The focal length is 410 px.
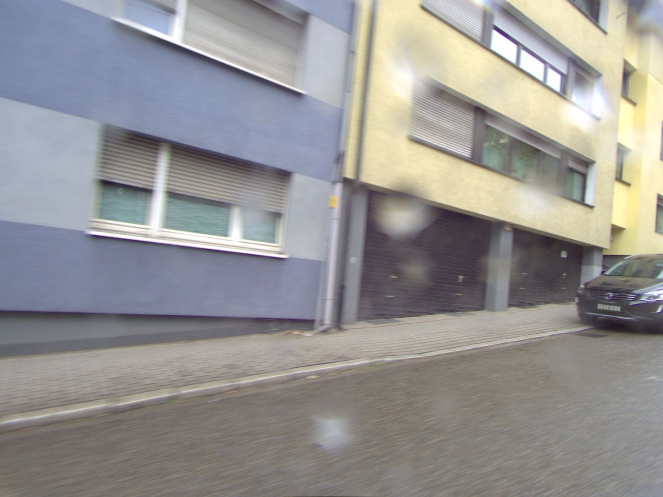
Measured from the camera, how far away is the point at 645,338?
7.70 m

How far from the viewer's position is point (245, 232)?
22.7 ft

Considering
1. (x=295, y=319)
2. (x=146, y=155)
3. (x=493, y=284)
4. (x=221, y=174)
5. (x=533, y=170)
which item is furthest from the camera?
(x=533, y=170)

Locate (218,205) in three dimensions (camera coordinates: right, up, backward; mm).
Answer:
(-1864, 682, -6755)

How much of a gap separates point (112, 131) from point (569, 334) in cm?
899

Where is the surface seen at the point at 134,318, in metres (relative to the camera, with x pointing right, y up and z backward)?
(-2.82, -0.97, -5.86)

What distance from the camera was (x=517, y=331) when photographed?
26.8 ft

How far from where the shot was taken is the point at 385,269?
8.97m

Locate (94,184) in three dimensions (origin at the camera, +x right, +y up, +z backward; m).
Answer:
(-3.29, 0.84, -5.67)

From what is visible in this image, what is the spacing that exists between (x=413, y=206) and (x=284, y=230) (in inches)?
141

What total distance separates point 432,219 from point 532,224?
3.54 m

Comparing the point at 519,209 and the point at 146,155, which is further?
the point at 519,209

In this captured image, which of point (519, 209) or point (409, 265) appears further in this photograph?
point (519, 209)

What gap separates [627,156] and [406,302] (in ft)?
39.4

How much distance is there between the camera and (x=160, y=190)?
6.12 meters

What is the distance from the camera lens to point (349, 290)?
803 cm

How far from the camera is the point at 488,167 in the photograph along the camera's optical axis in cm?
1012

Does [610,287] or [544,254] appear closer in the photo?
[610,287]

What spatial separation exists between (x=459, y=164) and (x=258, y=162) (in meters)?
5.03

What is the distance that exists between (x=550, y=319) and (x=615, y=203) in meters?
8.15

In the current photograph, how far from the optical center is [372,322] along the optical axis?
828 centimetres

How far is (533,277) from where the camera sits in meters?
12.1

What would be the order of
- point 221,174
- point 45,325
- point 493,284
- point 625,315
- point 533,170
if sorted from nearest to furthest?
point 45,325 → point 221,174 → point 625,315 → point 493,284 → point 533,170
